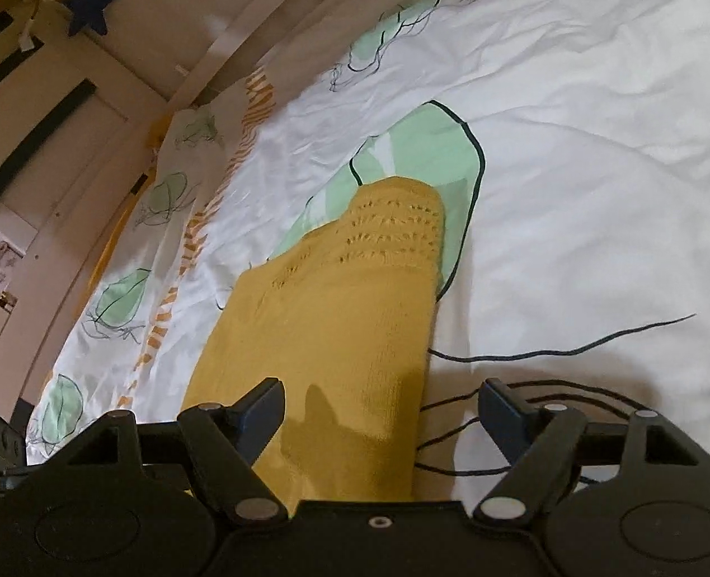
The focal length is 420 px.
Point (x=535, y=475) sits 6.2 cm from the camera.
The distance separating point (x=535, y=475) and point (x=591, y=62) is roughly 22.2 cm.
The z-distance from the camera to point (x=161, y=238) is 74.8 cm.
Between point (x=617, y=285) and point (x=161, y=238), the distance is 78.5 cm.
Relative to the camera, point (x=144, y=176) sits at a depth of 108.3 cm.
